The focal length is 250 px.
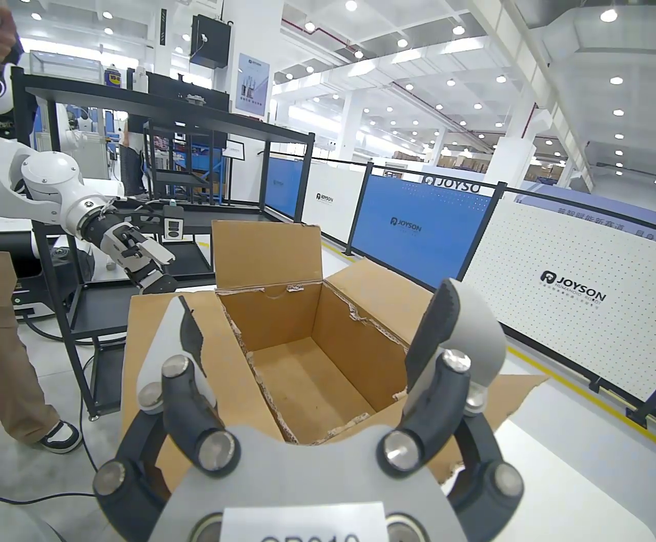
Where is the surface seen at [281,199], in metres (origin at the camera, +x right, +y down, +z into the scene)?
(-0.580, -1.131, 3.979)

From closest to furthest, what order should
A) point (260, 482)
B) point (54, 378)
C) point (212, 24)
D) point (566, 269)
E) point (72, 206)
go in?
1. point (260, 482)
2. point (72, 206)
3. point (54, 378)
4. point (566, 269)
5. point (212, 24)

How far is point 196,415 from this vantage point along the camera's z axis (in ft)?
0.23

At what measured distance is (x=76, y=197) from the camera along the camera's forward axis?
1.173ft

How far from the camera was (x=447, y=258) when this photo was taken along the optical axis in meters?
2.38

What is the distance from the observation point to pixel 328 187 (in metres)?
3.44

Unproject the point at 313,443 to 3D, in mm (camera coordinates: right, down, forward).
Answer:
(-4, 249, 359)

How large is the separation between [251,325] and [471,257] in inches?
91.30

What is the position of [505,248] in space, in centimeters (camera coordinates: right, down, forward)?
(156.4, -18.7, 198.1)

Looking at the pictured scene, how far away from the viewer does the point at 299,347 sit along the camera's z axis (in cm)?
55.8

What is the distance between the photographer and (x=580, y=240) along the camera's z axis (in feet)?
5.20

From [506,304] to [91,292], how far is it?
2.67 meters

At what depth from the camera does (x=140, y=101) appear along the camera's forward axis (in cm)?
58.5

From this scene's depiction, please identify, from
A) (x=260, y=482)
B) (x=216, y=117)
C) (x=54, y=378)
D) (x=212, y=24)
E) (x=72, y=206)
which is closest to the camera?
(x=260, y=482)

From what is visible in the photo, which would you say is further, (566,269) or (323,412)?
(566,269)

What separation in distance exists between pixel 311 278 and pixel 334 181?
3.09 metres

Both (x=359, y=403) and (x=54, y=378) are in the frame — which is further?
(x=54, y=378)

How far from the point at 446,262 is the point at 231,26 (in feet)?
12.26

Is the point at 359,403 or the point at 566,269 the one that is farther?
the point at 566,269

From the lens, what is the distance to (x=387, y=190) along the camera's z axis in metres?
2.78

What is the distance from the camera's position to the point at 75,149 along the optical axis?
3.769ft

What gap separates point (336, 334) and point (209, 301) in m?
0.26

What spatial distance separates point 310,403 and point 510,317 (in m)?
2.26
